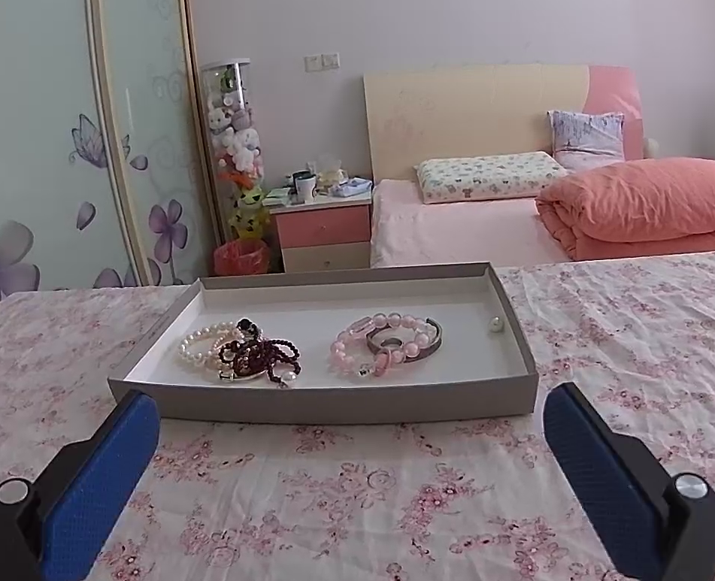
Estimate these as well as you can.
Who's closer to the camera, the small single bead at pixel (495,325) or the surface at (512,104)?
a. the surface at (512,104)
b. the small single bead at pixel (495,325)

b.

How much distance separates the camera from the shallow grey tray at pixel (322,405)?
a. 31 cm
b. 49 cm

a.

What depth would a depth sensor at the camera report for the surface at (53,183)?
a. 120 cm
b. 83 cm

a.

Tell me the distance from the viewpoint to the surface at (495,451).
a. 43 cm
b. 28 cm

b.

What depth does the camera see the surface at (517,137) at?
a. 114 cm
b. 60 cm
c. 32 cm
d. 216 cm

d.

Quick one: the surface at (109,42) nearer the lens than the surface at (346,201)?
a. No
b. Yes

b.

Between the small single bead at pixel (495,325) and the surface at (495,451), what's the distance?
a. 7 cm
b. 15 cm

b.

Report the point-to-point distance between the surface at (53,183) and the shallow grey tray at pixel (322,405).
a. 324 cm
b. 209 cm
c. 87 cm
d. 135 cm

d.

